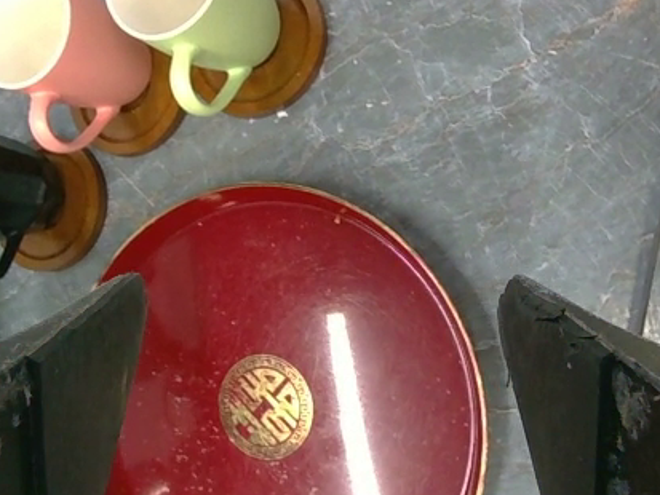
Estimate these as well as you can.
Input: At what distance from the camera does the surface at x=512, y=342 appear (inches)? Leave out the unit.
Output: 5.6
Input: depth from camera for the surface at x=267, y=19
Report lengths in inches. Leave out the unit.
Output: 16.0
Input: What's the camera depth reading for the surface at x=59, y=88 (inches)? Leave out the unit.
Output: 15.6
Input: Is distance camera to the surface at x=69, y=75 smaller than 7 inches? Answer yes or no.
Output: No
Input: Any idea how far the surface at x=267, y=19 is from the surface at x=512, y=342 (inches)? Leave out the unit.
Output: 12.8
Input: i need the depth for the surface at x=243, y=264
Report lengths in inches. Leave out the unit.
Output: 17.4
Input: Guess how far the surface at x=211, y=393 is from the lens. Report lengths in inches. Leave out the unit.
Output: 17.5
